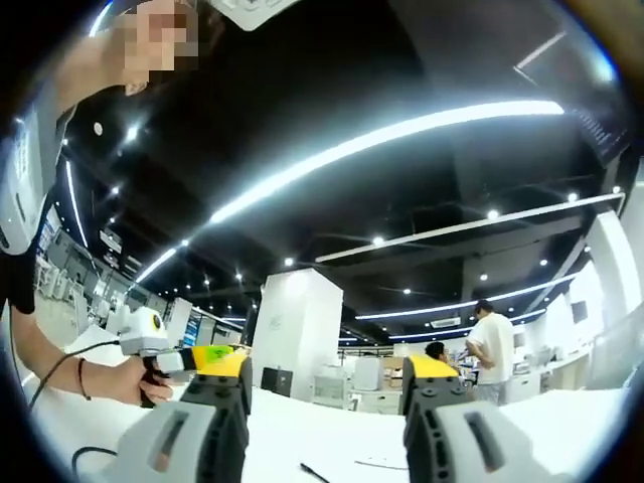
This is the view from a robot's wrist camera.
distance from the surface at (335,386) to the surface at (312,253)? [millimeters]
Around 2101 mm
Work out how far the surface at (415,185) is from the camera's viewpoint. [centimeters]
Around 222.8 cm
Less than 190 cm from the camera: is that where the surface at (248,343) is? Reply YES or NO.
NO
